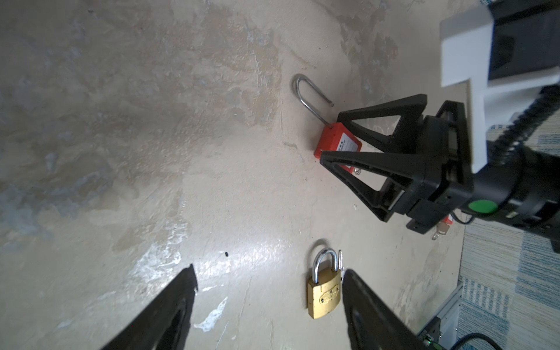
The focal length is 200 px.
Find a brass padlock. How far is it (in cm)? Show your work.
Pixel: (323, 283)
Edges: (323, 315), (324, 249)
Size in the image = √((324 - 323)² + (315 - 249)²) = 66 px
Physical size ≈ 7.4 cm
Distance = focal length × physical size / size in the image = 200 × 7.4 / 66 = 22.4 cm
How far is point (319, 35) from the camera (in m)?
0.20
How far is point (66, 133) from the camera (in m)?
0.11
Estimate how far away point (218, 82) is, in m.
0.15
